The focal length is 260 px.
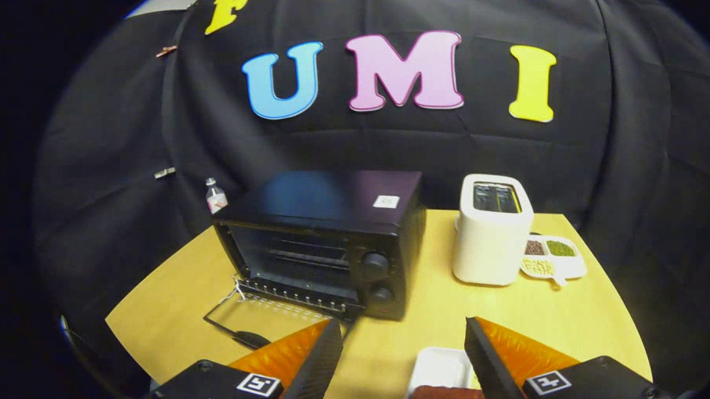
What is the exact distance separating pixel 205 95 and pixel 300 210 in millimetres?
890

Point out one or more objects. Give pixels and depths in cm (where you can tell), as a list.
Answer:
- shallow white rectangular tray (434, 369): 21.9 cm
- toaster oven (333, 240)
- white rounded toaster (491, 232): 34.5 cm
- wooden table (395, 334): 32.0 cm
- small white divided dish (556, 257): 38.4 cm

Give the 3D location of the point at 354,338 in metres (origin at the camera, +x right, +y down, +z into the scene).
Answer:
(-0.010, 0.233, 0.327)

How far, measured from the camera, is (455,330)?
30.3 cm

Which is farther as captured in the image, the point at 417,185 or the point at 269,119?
the point at 269,119

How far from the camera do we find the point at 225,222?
374 millimetres

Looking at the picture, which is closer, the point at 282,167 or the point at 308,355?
the point at 308,355

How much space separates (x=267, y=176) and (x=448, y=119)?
0.685 meters

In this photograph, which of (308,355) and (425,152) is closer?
(308,355)

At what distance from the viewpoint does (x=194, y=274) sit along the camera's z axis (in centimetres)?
54.7

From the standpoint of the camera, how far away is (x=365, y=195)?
1.251 ft

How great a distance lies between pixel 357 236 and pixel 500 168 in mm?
660

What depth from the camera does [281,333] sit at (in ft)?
1.129

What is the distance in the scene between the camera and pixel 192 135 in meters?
0.924

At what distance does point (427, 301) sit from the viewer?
374 mm

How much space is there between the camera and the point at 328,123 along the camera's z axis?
0.820 m

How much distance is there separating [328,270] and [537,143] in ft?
2.497

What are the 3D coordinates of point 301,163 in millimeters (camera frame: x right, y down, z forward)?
(-194, -150, 903)
